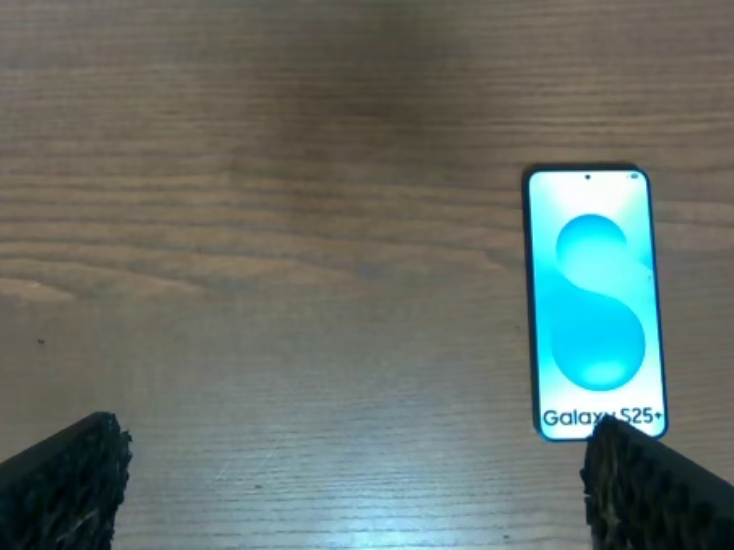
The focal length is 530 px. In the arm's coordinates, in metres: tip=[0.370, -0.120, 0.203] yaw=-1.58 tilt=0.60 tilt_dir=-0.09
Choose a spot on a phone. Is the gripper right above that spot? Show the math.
Phone: at (593, 297)
Spot straight below the gripper: (337, 370)
Error right in the picture ≈ 0.147 m
Error up in the picture ≈ 0.043 m
Picture right, in the arm's axes = (cos(yaw), sin(yaw)) = (cos(-1.58), sin(-1.58)) = (-0.009, -1.000)
Picture up, in the arm's axes = (-sin(yaw), cos(yaw)) = (1.000, -0.009)
Move = error right · picture right + error up · picture up = 0.147 · (-0.009, -1.000) + 0.043 · (1.000, -0.009) = (0.042, -0.147) m
New position = tip + move = (0.370, -0.120) + (0.042, -0.147) = (0.412, -0.267) m
Length of the move = √(0.042² + (-0.147)²) = 0.153 m
Lined up (within 0.02 m)? 0.153 ≥ 0.02, so no
